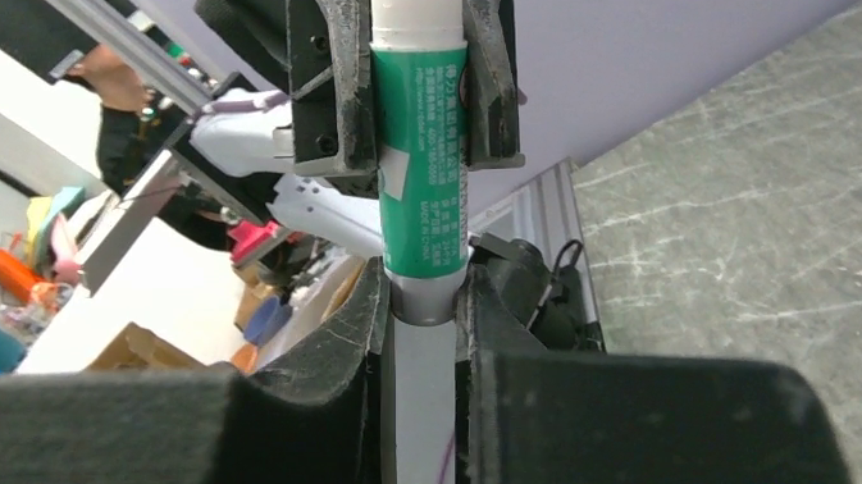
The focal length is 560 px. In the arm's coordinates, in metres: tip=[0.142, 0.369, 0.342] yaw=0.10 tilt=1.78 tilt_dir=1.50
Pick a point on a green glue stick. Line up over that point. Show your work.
Green glue stick: pixel (416, 27)
Where the gripper would land: below the image
Gap right in the image ~ 0.042 m
Gap up in the image ~ -0.011 m (measured parallel to the ground, though from here the point appears above the landing spot)
Image right, in the arm's axes = (cos(yaw), sin(yaw)) = (cos(0.10), sin(0.10)) = (0.995, 0.100)
Image up, in the arm's axes = (-sin(yaw), cos(yaw)) = (-0.100, 0.995)
Move = gap right * image right + gap up * image up = 0.042 * (0.995, 0.100) + (-0.011) * (-0.100, 0.995) = (0.043, -0.007) m
Target = tip + move = (0.142, 0.369) + (0.043, -0.007) = (0.185, 0.362) m
Length of the move = sqrt(0.043**2 + (-0.007)**2) = 0.044 m
Lined up before the move (within 0.02 m)? 0.044 >= 0.02, so no
